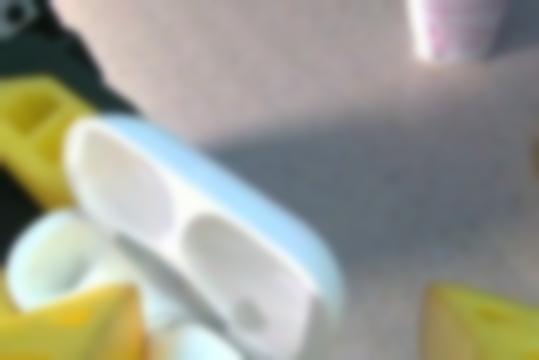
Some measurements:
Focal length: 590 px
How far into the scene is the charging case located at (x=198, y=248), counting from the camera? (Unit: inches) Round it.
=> 4 inches
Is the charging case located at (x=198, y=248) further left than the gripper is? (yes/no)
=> yes
